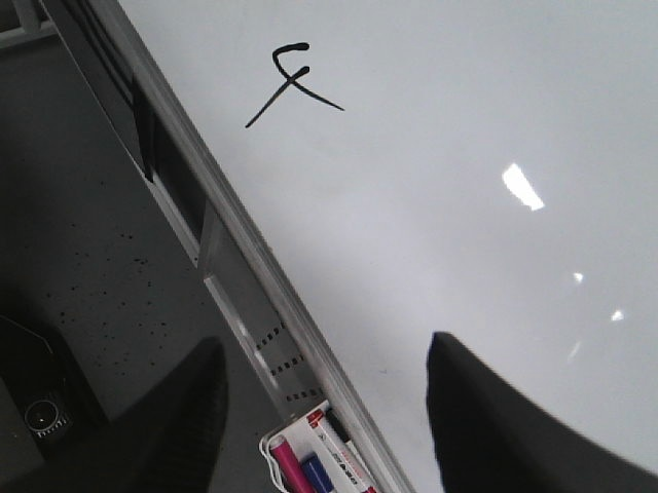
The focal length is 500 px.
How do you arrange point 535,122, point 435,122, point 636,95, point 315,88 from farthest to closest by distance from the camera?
point 315,88 > point 435,122 > point 535,122 > point 636,95

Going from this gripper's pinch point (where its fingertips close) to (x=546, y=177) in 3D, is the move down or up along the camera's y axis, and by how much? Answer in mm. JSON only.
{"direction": "up", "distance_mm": 61}

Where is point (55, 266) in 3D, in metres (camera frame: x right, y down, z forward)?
(-0.600, 0.066, 1.096)

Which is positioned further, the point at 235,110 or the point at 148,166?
the point at 148,166

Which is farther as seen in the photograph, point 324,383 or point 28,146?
point 28,146

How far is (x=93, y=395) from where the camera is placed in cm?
101.5

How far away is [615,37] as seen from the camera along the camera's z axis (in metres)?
0.230

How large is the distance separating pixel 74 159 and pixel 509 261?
116.5 cm

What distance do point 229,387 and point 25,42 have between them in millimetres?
967

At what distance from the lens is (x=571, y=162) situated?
24.6cm

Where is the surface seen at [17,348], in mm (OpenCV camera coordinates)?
(-566, 203, 912)

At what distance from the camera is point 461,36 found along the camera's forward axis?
0.263 metres

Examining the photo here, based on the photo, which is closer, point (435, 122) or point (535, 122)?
point (535, 122)

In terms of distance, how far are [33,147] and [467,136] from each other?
119.2cm

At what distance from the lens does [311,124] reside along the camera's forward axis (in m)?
0.308

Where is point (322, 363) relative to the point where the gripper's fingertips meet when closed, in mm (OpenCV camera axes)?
(-8, 49, 201)

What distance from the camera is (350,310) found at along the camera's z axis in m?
0.310

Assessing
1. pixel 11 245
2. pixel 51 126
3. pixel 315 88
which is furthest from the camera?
pixel 51 126

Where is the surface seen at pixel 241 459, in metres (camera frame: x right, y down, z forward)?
(-0.193, 0.470, 1.063)

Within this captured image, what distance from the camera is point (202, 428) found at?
0.090 metres

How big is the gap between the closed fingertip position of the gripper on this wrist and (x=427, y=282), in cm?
17.7

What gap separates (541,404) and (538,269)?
0.072m

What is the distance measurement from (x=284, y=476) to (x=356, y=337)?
204 mm

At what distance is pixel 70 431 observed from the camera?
87.7cm

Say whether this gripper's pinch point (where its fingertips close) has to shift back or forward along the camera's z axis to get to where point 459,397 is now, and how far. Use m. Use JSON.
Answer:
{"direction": "back", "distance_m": 0.024}

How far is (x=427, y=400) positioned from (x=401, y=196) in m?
0.182

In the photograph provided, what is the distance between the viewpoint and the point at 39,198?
1138 millimetres
